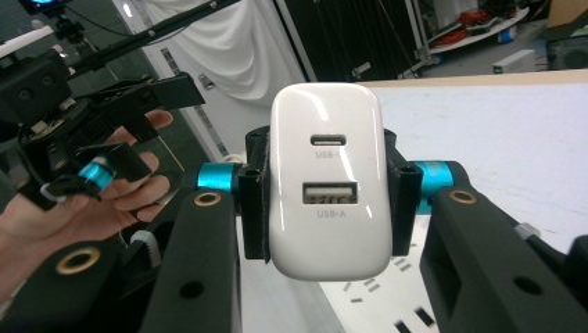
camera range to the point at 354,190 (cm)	9.2
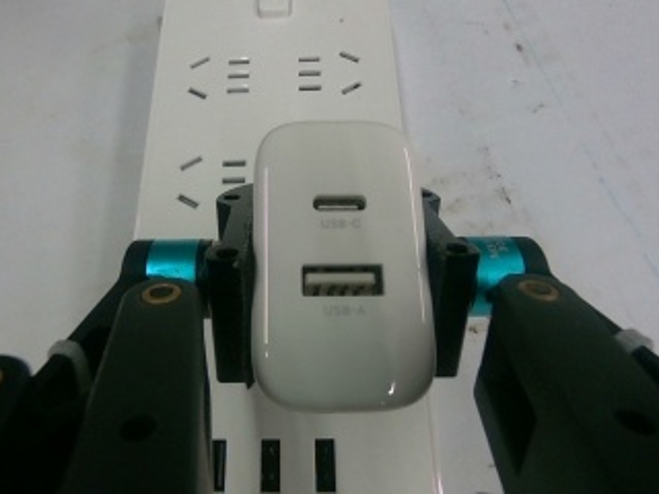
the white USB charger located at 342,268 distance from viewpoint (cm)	9.1
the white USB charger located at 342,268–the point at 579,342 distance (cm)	4.2
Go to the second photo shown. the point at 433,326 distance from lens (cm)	8.8
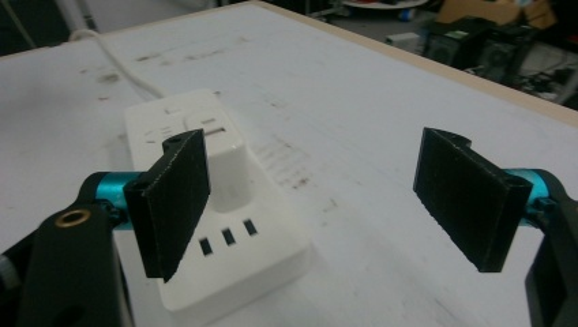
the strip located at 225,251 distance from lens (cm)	17.0
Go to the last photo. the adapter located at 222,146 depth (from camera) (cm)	16.4
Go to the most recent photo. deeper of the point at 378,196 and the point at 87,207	point at 378,196
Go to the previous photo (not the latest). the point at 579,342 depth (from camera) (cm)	6.7
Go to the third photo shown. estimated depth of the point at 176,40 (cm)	49.9
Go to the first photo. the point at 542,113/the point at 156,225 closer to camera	point at 156,225
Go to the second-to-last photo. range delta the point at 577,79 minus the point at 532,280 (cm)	11.8
